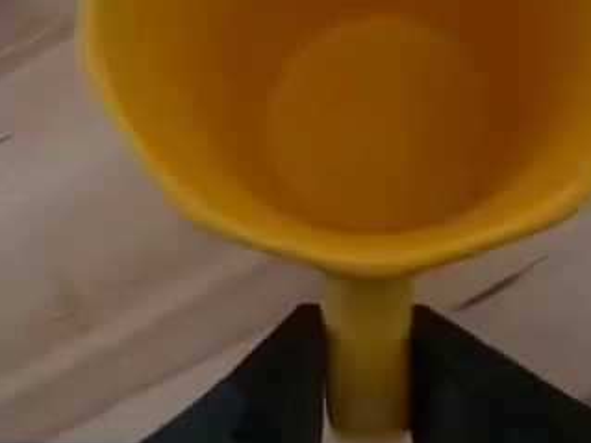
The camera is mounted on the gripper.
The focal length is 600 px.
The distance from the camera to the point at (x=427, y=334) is 9 centimeters.
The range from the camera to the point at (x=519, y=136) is 12 centimeters.
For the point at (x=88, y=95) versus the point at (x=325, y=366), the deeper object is the point at (x=88, y=95).
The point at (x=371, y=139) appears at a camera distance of 13 centimeters.
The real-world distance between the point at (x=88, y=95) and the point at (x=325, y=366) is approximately 14 centimeters.
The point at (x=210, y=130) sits 11 centimeters from the camera.
